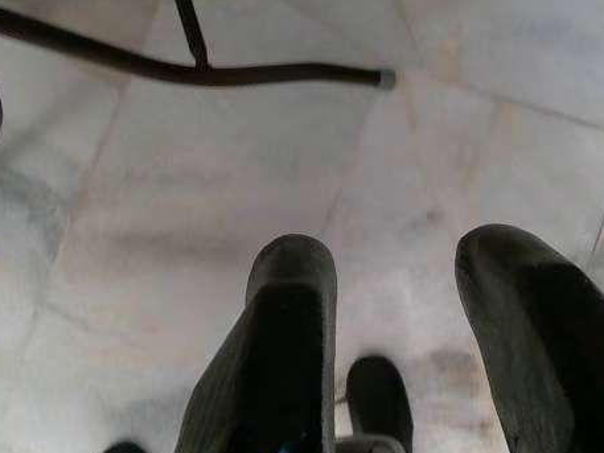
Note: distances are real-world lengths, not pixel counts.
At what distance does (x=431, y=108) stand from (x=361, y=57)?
0.115 m

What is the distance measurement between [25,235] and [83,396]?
22.9 centimetres

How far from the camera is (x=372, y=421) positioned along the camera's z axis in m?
0.602

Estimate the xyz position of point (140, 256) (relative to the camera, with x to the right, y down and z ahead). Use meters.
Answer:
(-0.207, 0.040, 0.707)

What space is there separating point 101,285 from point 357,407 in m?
0.364

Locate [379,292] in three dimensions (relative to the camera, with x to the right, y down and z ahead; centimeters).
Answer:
(9.7, 8.2, 65.1)

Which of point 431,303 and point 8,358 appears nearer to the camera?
point 431,303

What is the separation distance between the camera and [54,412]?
699 mm

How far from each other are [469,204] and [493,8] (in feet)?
0.852

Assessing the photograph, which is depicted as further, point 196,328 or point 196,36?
point 196,328

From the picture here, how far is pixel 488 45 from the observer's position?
2.209 ft

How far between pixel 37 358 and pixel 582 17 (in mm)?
828

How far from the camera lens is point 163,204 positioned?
0.711 m

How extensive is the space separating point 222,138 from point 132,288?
226mm

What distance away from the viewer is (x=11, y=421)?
70.9 cm

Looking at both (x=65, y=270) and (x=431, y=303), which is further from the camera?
(x=65, y=270)

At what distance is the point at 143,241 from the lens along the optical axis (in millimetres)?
709

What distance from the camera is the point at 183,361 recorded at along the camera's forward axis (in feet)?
2.225

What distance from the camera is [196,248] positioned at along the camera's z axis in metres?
0.695

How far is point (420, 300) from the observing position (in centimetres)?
64.1

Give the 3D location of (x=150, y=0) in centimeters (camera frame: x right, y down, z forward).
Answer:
(-21.2, -31.7, 77.8)
